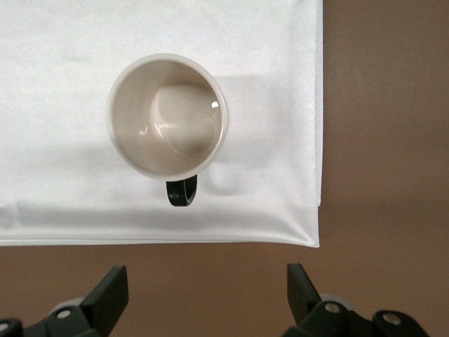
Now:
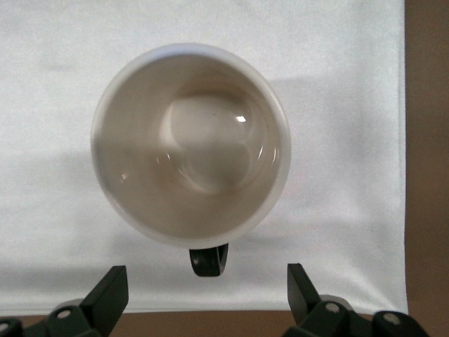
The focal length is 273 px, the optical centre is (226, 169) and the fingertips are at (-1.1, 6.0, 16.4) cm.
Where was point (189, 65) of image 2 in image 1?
[169, 66]
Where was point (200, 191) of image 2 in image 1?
[178, 154]
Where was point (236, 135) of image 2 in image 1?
[205, 114]
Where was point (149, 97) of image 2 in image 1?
[143, 87]
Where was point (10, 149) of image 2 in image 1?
[37, 118]
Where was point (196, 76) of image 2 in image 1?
[175, 72]
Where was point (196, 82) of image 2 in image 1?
[175, 76]
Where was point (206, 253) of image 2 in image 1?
[178, 190]
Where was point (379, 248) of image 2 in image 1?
[301, 197]
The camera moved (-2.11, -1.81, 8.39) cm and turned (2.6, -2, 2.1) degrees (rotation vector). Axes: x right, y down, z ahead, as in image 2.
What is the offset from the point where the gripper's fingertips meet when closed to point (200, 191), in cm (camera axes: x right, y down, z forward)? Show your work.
In image 1: (178, 154)
Lens distortion: small
Corrected for the turn = (178, 154) rotated by (-2.6, 2, -2.1) degrees = (188, 168)
Disparity in y = 168 - 191 = -23 px
Pixels from centre = 168 - 169 = -1 px
Depth = (focal length * move down - pixels from centre * move ahead) / disparity = (273 * (-1.81) - (-1) * 8.39) / (-23) = (-494.13 - (-8.39)) / (-23) = -485.74 / (-23) = 21.1 cm
Right of the camera = (x - centre x) * depth / focal length = (200 - 226) * 21.1 / 273 = -2.0 cm
Down from the camera = (y - centre y) * depth / focal length = (191 - 169) * 21.1 / 273 = 1.7 cm
From the fingertips = (right, down, depth) - fingertips = (-2.0, 1.7, 21.1) - (-1.1, 6.0, 16.4) = (-0.9, -4.3, 4.7) cm
Would the fingertips close on that exact spot? no
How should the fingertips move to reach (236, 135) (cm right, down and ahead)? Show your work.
In image 1: (205, 114)
Lens distortion: small
Corrected for the turn = (205, 114) rotated by (-2.6, 2, -2.1) degrees = (213, 128)
Disparity in x = 213 - 236 = -23 px
Pixels from centre = 213 - 226 = -13 px
Depth = (focal length * move right - pixels from centre * move ahead) / disparity = (273 * (-2.11) - (-13) * 8.39) / (-23) = (-576.03 - (-109.07)) / (-23) = -466.96 / (-23) = 20.3 cm
Right of the camera = (x - centre x) * depth / focal length = (236 - 226) * 20.3 / 273 = 0.7 cm
Down from the camera = (y - centre y) * depth / focal length = (135 - 169) * 20.3 / 273 = -2.5 cm
From the fingertips = (right, down, depth) - fingertips = (0.7, -2.5, 20.3) - (-1.1, 6.0, 16.4) = (1.8, -8.5, 3.9) cm
Would the fingertips close on that exact spot? no
